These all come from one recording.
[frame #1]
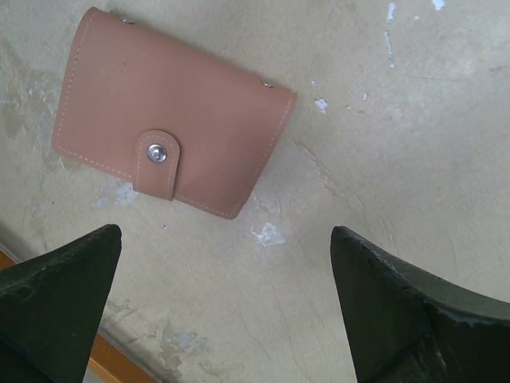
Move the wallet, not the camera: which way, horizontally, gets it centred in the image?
Right.
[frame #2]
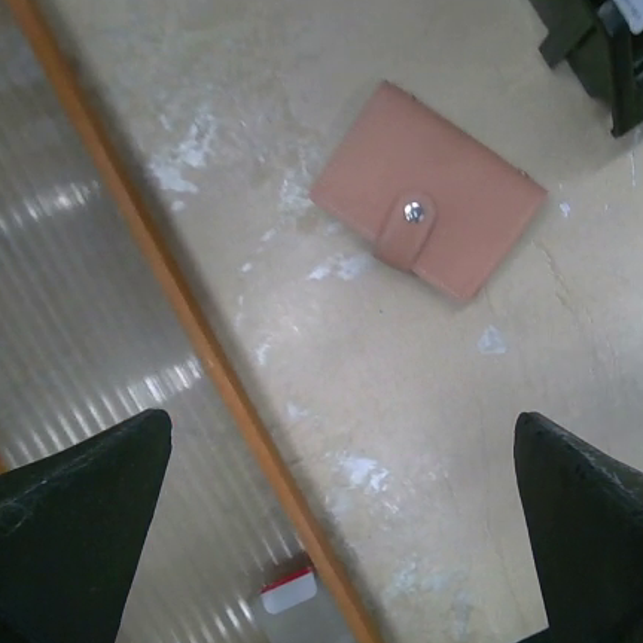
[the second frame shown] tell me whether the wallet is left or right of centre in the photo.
Right.
